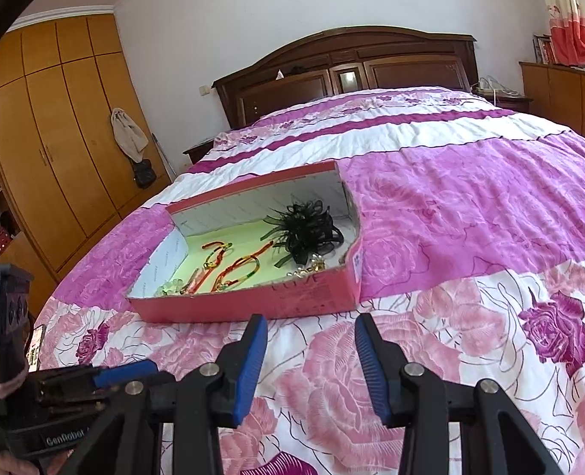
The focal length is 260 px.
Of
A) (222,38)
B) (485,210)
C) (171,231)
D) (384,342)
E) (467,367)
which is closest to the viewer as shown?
(384,342)

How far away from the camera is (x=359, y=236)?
0.22m

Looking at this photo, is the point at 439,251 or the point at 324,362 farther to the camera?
the point at 439,251

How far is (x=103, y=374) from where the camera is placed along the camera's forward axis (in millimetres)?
147

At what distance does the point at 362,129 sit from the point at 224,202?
0.59 m

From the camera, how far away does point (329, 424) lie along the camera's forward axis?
13.5cm

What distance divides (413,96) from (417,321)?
1.37 metres

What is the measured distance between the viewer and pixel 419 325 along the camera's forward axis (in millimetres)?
176

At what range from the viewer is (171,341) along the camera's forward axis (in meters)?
0.25

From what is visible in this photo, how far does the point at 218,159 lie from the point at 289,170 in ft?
2.88

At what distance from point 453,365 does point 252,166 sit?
0.64 meters

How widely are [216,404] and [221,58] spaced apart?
2.32 metres

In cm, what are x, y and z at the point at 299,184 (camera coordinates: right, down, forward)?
(0.9, -6.6, 32.3)

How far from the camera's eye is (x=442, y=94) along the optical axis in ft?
3.66

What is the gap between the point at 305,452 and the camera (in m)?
0.12

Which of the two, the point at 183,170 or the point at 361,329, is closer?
the point at 361,329

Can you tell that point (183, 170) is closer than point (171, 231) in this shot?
No

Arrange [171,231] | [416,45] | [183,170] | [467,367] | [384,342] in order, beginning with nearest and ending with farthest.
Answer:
[384,342], [467,367], [171,231], [416,45], [183,170]

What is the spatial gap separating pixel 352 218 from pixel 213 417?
0.28 metres

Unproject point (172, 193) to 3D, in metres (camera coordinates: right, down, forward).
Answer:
(-0.387, -0.147, 0.780)

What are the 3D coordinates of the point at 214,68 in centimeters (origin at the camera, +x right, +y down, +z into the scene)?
(-66.0, -140.1, 178.0)

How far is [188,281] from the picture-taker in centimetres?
33.7

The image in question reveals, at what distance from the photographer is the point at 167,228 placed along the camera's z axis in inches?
19.39
